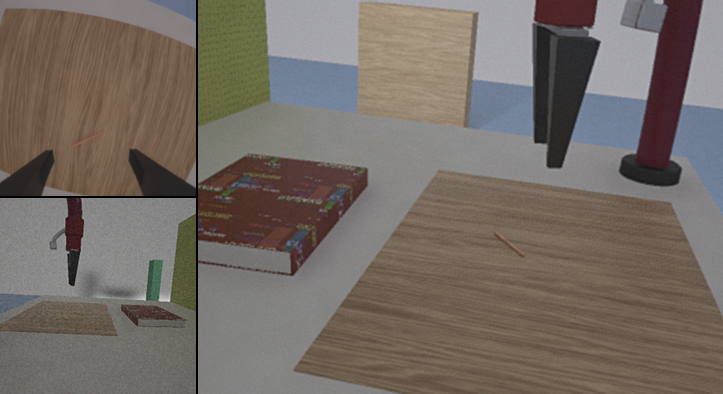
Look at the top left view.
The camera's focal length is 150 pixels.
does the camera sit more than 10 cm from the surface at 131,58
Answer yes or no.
yes
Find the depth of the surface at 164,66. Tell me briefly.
Roughly 22.6 cm from the viewpoint.
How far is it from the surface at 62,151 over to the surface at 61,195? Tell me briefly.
Estimated: 10.9 cm.
